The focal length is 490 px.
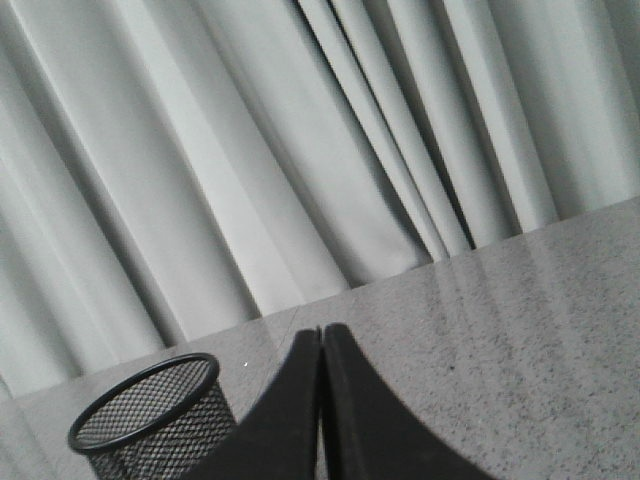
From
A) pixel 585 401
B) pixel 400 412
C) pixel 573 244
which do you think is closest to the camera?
pixel 400 412

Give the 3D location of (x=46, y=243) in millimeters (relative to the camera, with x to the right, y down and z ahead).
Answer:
(-406, 20, 723)

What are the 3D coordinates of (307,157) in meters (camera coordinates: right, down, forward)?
(-0.022, -0.099, 0.669)

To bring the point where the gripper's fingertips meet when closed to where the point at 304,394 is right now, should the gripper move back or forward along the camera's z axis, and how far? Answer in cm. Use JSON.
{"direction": "back", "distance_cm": 3.5}

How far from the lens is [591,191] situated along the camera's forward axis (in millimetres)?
618

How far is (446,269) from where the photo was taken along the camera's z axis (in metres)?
0.58

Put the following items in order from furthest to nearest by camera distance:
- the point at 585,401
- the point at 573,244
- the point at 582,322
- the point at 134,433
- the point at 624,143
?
1. the point at 624,143
2. the point at 573,244
3. the point at 582,322
4. the point at 585,401
5. the point at 134,433

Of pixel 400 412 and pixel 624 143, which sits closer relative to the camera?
pixel 400 412

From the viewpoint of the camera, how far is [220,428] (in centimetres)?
27.9

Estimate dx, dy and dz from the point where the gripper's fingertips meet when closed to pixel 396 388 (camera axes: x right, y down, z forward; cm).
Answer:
(5.5, 9.1, 26.2)

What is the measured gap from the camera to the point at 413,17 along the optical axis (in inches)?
22.37

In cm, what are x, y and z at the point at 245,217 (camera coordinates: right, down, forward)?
(-10.4, -1.6, 65.0)

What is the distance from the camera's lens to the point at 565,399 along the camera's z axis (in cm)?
29.6

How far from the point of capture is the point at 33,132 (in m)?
0.67

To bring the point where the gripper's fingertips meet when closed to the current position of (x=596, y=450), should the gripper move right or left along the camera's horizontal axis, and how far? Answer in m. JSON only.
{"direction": "right", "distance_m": 0.139}

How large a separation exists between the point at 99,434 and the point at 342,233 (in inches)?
17.30

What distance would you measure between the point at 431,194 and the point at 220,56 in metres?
0.33

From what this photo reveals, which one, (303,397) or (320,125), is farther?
(320,125)

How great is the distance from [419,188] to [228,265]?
0.948 ft

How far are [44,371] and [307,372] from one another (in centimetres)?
80.7

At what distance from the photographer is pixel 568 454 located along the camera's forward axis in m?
0.26

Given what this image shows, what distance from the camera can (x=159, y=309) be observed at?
2.389 feet

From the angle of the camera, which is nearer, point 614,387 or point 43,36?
point 614,387

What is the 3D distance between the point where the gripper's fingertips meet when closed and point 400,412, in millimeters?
43

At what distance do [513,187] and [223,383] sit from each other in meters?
0.42

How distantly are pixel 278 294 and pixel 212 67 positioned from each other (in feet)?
1.02

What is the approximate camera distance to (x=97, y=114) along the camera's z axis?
25.21 inches
